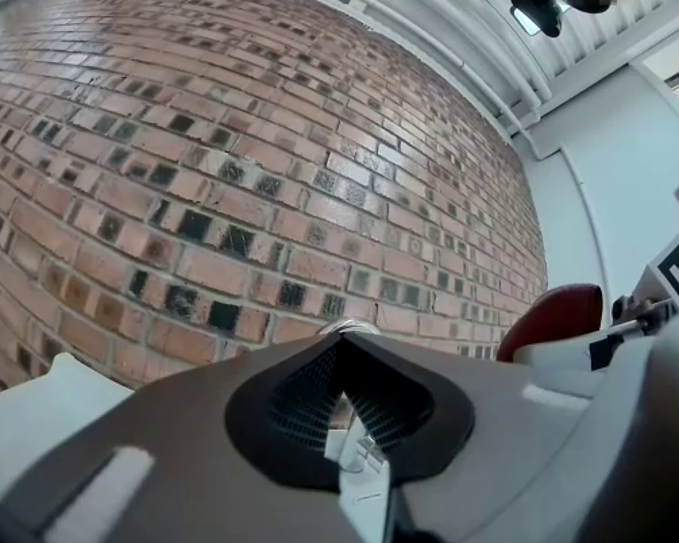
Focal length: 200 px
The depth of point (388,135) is 50 cm.
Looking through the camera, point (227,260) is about 31 cm away.
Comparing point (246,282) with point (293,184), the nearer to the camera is point (246,282).
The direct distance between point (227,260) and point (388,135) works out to 54 cm.
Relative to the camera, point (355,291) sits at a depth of 40 cm.
